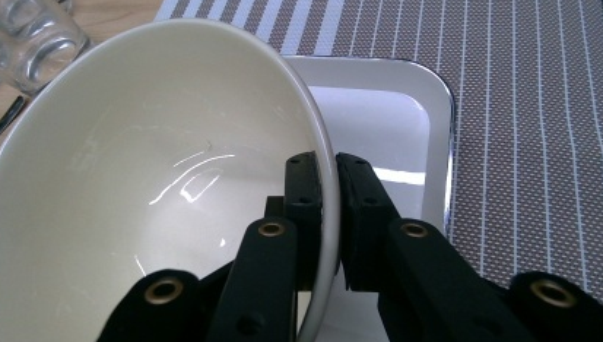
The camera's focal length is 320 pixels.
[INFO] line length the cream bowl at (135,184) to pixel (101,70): 63 millimetres
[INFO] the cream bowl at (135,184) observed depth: 178 millimetres
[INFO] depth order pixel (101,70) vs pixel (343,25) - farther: Pixel (343,25)
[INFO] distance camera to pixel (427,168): 158 millimetres
